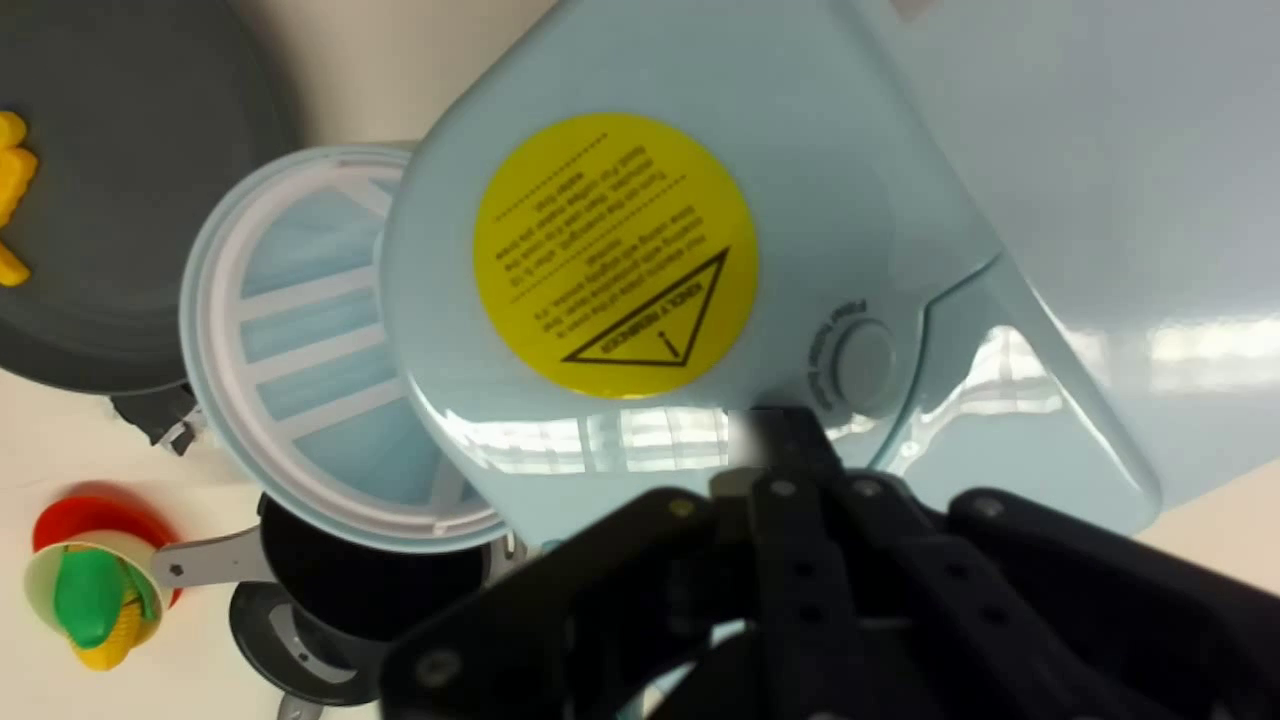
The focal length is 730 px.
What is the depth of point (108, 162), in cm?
38.0
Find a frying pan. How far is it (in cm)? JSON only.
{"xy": [135, 83], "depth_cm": 36.4}
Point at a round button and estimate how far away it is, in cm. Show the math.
Pixel: (864, 351)
Edges: (864, 321), (864, 414)
Apparent size = 414 − 321 = 93 px
Actual size ≈ 2.2 cm
Depth = focal length × actual size ÷ apparent size = 730 × 2.2 ÷ 93 = 17.3 cm
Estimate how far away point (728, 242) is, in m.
0.158
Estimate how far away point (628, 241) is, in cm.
16.1
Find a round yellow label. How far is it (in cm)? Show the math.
Pixel: (615, 233)
Edges: (474, 255), (757, 255)
Apparent size = 757 − 474 = 283 px
Actual size ≈ 6.3 cm
Depth = focal length × actual size ÷ apparent size = 730 × 6.3 ÷ 283 = 16.3 cm
